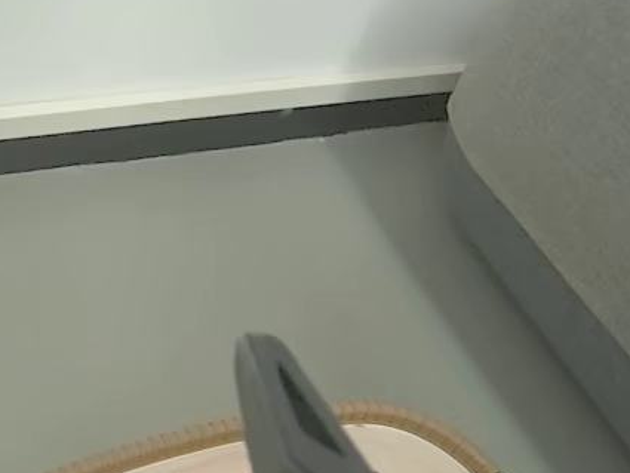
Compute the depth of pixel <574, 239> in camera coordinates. Approx. 56.6 cm
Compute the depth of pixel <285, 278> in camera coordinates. Approx. 65.4 cm
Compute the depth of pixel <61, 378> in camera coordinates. Approx. 51.3 cm
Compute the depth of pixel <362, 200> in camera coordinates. Approx. 74.7 cm
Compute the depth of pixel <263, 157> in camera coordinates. Approx. 74.3 cm
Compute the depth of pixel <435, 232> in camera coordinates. Approx. 74.3 cm
